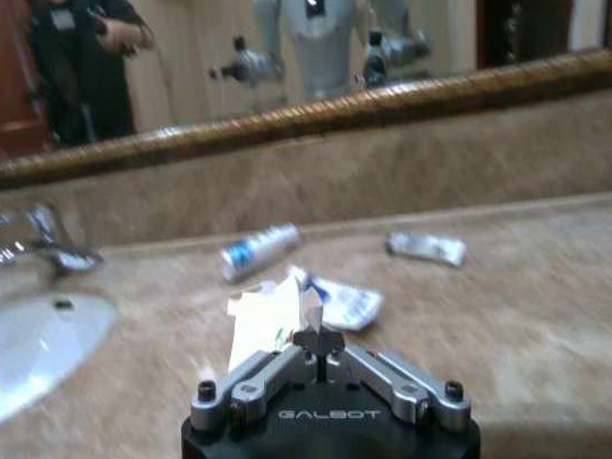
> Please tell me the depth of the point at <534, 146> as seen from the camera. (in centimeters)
The point at <534, 146> sits about 60.0 centimeters away.
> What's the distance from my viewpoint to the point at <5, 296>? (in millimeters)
Close to 737 millimeters.
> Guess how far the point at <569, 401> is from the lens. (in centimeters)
Somewhere near 33.0 centimeters.
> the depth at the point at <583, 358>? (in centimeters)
36.3 centimeters.
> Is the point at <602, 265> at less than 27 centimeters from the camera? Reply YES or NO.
NO
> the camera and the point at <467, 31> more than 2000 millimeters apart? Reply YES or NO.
NO
